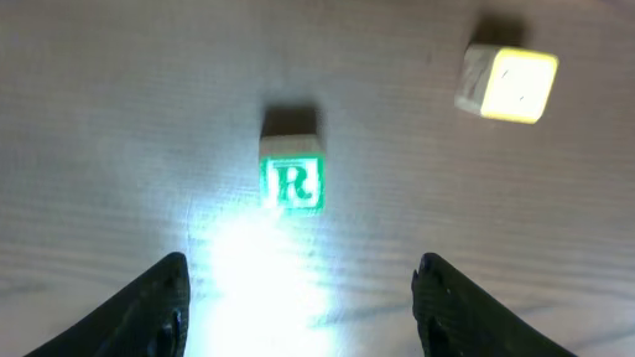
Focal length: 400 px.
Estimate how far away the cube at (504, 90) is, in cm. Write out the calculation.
Real span ≈ 3.2 cm
Edges: (500, 118), (512, 47)
Span in pixels = sqrt((512 - 500)^2 + (118 - 47)^2) = 72 px
Depth = focal length * real span / span in pixels = 400 * 3.2 / 72 = 17.8 cm
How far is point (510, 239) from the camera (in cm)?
24.0
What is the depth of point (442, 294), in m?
0.074
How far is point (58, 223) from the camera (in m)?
0.215
